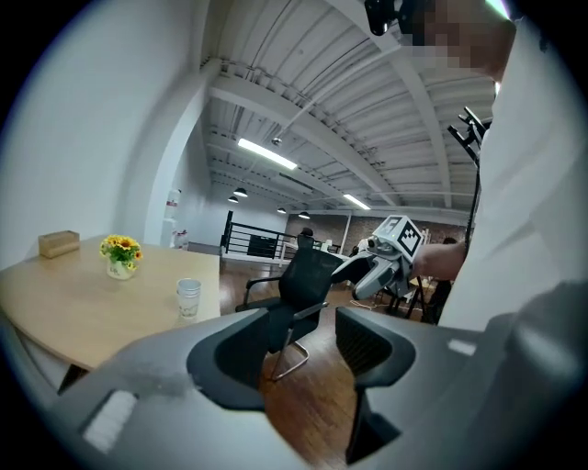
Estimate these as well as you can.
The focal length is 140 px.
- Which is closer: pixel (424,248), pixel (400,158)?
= pixel (424,248)
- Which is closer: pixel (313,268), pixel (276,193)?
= pixel (313,268)
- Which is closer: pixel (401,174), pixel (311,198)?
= pixel (401,174)
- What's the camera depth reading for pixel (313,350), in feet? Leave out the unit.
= 4.1
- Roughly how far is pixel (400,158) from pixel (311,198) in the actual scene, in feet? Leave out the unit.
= 11.1
